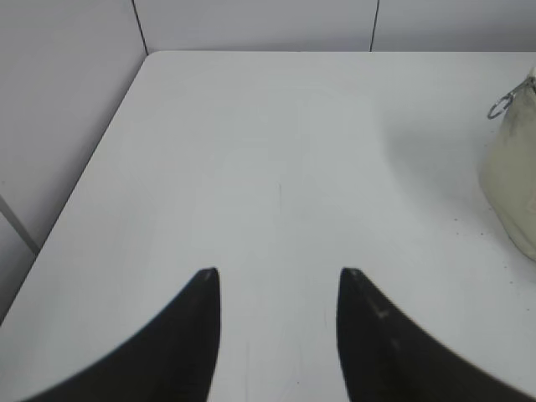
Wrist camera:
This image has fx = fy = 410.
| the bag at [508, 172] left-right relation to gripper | Right. |
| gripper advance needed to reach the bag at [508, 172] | 29.1 cm. |
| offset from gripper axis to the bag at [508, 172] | 23.3 cm right; 5.7 cm down. |
